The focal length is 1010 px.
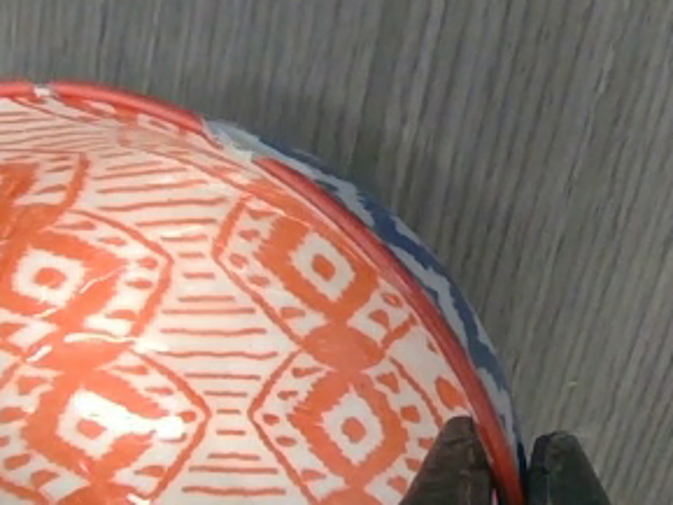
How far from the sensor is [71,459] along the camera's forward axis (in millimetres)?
184

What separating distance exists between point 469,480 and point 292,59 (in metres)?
0.097

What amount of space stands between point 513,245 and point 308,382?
0.142ft

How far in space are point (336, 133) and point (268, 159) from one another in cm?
6.5

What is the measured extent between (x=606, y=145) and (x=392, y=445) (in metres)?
0.063

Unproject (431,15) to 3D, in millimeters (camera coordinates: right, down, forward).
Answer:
(17, -40, 175)

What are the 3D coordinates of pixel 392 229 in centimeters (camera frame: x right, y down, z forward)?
(0.7, -0.3, 12.5)

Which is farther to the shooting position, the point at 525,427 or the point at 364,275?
the point at 525,427

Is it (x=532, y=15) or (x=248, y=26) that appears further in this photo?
(x=248, y=26)

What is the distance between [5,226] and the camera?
0.557ft

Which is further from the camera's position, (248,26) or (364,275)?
(248,26)

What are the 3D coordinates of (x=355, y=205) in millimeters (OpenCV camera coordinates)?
(3, -5, 123)

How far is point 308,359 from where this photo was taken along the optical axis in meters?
0.178

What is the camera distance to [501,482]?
0.116 meters

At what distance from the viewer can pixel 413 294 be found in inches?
4.66

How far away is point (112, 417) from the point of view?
185 mm

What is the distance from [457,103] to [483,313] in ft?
0.124

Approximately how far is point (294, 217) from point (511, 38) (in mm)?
47

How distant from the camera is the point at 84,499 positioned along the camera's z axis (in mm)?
183

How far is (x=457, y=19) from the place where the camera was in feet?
0.569

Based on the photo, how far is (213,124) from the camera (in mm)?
126
